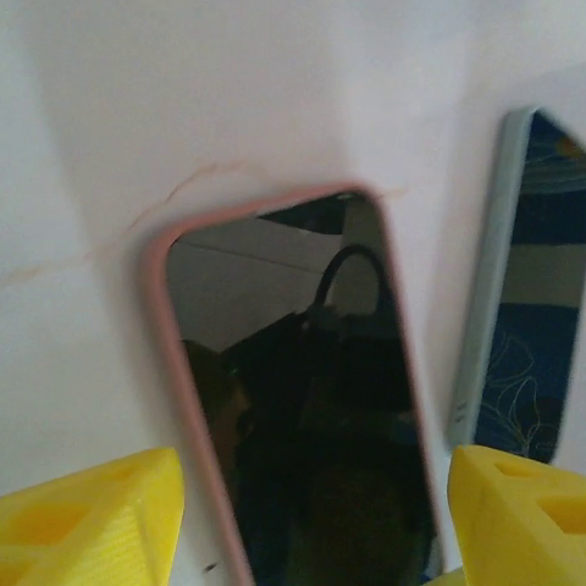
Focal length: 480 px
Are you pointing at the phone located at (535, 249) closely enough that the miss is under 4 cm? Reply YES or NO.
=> NO
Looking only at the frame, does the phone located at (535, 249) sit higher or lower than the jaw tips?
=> higher
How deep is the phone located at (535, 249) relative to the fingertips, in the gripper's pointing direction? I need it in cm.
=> 11.8
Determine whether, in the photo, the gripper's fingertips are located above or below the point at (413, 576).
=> above
